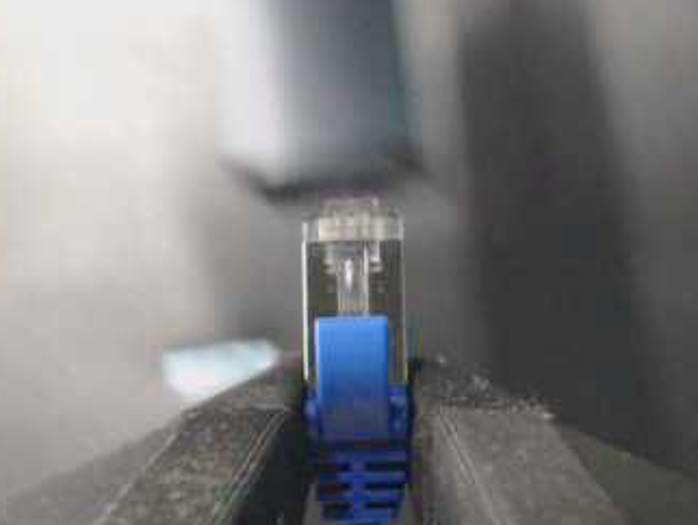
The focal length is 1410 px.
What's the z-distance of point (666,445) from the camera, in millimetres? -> 208 mm.
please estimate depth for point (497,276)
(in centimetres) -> 22.0 cm or so.
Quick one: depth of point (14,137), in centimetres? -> 23.8 cm from the camera.
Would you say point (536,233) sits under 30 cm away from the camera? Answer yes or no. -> yes
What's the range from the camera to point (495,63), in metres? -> I'd estimate 0.233 m.
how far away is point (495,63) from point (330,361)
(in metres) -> The distance is about 0.095 m.
